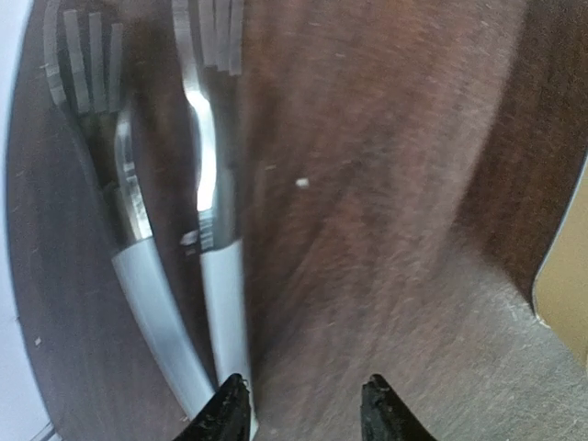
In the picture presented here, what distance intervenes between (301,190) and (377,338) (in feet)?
0.226

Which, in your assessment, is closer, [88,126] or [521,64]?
[521,64]

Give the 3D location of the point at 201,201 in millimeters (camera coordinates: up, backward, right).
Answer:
(12, -123, -41)

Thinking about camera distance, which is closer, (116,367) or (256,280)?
(256,280)

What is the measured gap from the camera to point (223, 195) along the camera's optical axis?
0.120 m

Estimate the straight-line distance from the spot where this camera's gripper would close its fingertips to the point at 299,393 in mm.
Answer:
54

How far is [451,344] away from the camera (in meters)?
0.118

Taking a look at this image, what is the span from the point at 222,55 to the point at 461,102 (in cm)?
9.1

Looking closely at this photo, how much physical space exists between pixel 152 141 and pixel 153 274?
0.063 meters

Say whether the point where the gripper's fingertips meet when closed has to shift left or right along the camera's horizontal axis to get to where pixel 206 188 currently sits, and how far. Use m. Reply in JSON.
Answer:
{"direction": "left", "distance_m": 0.040}

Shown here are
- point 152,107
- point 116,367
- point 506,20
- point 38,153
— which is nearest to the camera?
point 506,20

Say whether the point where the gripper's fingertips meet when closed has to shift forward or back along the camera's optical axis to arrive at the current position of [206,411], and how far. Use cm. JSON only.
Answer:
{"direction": "back", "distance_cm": 2.5}

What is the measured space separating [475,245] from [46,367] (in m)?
0.340

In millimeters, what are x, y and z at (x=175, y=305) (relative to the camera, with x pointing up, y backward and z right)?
(-37, -140, -62)

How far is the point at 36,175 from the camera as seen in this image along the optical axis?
14.2 centimetres

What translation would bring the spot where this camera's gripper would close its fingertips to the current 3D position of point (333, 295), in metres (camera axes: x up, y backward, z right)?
(0.027, -0.029, 0.011)

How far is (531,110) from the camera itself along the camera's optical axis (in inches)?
3.46

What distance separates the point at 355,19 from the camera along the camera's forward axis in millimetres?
93

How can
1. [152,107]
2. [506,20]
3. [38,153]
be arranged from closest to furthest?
1. [506,20]
2. [152,107]
3. [38,153]

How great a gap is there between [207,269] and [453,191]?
10.5 centimetres

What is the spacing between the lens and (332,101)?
4.06 inches

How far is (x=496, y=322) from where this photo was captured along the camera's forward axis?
111 millimetres

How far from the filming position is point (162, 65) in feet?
0.363

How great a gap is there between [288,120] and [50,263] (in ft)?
0.586

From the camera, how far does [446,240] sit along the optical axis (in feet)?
0.353

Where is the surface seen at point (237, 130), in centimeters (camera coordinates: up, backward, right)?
(3.8, -11.2, -2.5)

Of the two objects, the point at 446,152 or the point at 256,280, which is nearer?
the point at 446,152
